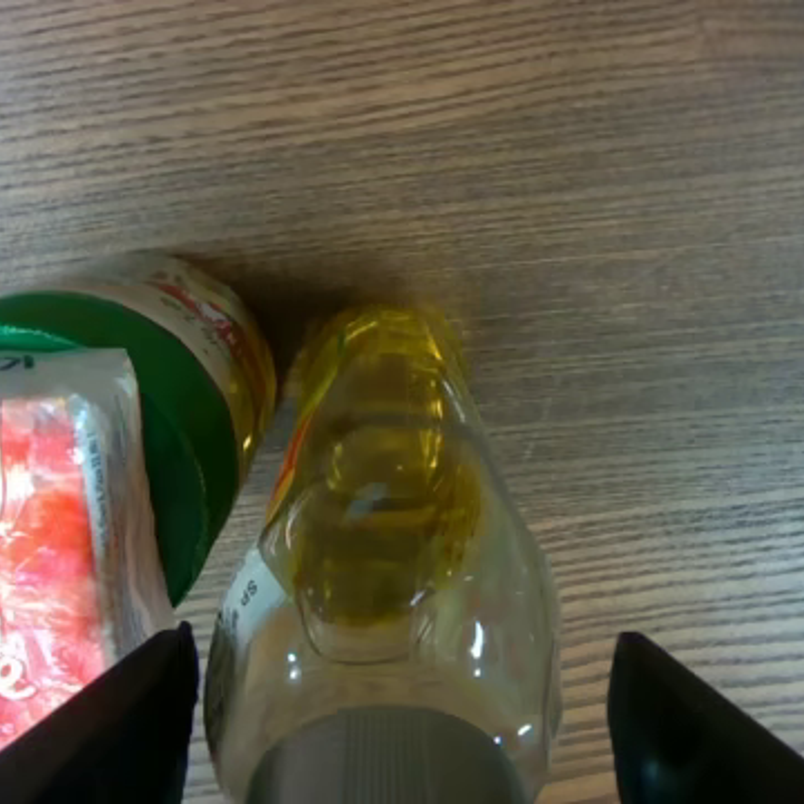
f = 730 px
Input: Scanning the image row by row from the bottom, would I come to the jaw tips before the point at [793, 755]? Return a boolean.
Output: False.
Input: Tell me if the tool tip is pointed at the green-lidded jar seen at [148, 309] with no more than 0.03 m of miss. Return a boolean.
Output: false
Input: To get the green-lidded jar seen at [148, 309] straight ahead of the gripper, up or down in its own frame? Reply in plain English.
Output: In the end effector's frame, pointing straight at the green-lidded jar seen at [148, 309] requires the gripper to move up.
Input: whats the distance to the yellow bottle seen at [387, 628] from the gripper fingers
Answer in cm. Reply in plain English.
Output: Right now, the yellow bottle seen at [387, 628] is 0.5 cm from the gripper tips.
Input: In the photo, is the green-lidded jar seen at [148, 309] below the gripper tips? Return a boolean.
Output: False.
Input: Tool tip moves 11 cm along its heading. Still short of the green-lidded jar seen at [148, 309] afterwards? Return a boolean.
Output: false
